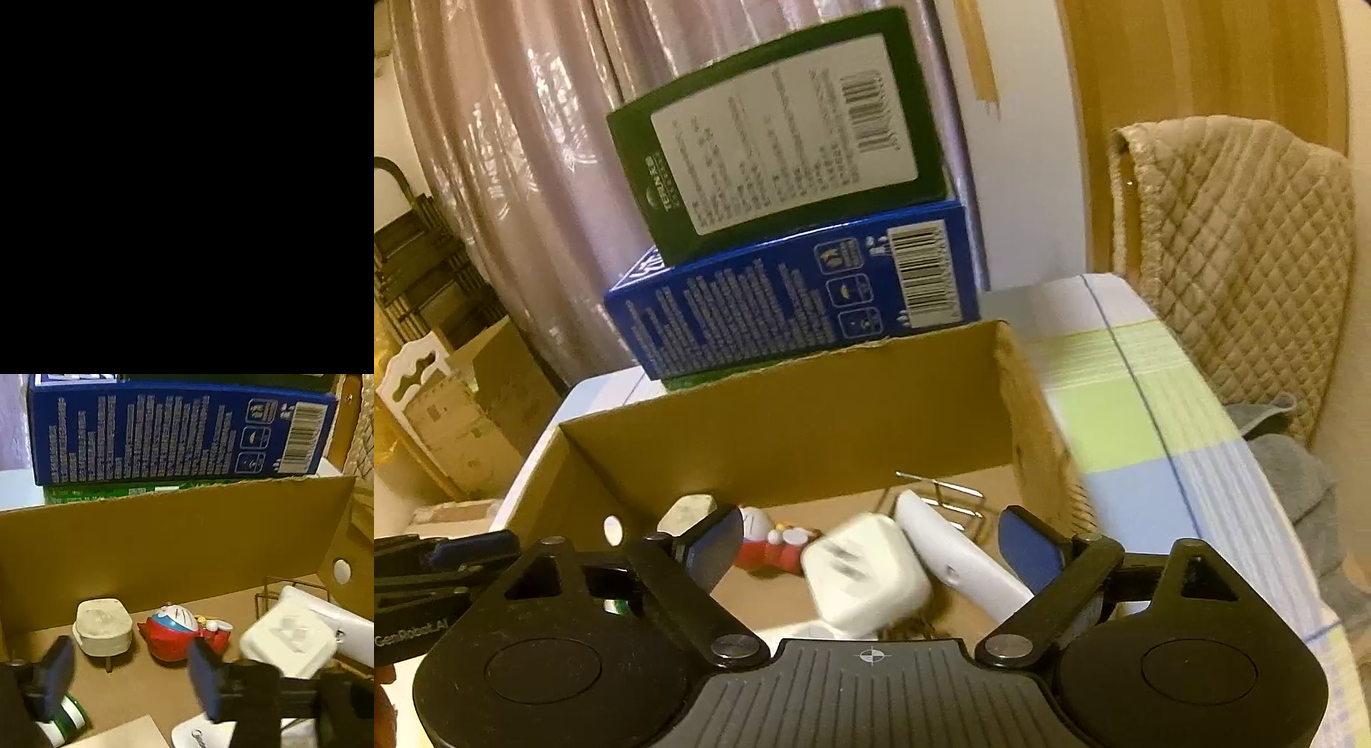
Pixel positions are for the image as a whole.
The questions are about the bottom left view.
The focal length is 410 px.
(1) How far is the grey plug @ (100,630) from where the picture was taken? A rough figure will do. Tell me briefly.
Solution: Roughly 30cm.
(2) Across, is the grey plug @ (100,630) bigger than 3cm? Reply YES or NO.
Solution: YES
